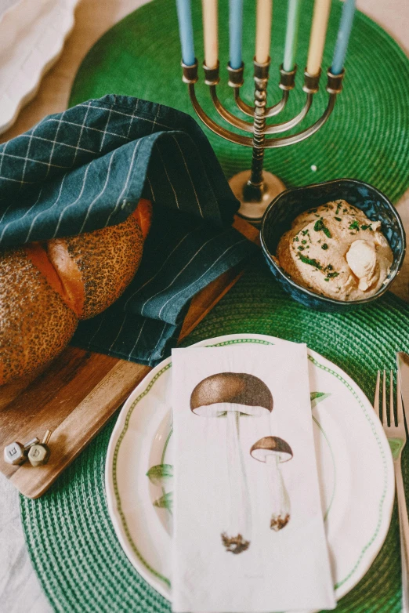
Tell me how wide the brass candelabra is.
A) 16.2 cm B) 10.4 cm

A

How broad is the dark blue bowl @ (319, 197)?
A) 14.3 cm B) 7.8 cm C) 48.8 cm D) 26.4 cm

A

